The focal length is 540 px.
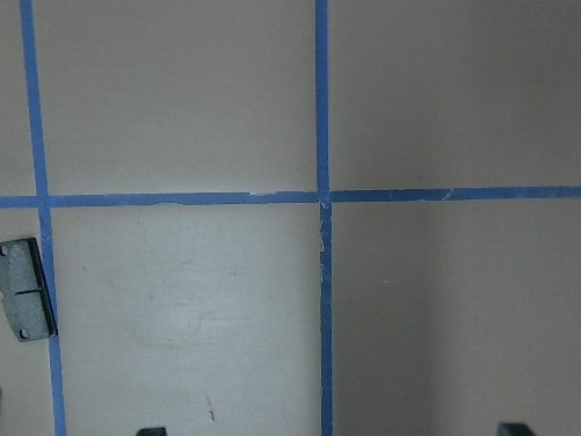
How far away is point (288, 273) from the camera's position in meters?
0.462

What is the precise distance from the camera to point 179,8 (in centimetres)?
44.4

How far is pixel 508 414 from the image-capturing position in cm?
47.1

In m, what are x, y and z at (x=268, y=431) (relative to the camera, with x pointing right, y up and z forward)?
(-0.020, -0.193, 0.475)

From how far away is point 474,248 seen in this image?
0.457 m

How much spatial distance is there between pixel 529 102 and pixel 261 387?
331mm

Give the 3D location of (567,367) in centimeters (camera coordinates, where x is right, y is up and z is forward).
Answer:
(24.2, -13.0, 46.6)

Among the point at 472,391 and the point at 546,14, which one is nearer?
the point at 546,14

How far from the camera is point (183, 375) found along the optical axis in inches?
18.58

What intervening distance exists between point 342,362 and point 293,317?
59mm

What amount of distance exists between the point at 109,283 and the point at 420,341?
0.276m

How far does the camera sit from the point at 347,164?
453 millimetres

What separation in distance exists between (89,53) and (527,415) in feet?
1.598

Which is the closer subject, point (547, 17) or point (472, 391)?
point (547, 17)

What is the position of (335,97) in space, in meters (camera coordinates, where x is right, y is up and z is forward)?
(0.037, 0.099, 0.448)

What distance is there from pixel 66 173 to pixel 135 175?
2.29 inches

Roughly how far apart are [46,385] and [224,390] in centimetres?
16.0

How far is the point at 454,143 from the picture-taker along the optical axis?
450 mm

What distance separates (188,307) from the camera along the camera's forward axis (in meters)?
0.466

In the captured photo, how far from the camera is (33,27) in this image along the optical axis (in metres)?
0.447

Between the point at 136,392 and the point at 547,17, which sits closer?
the point at 547,17
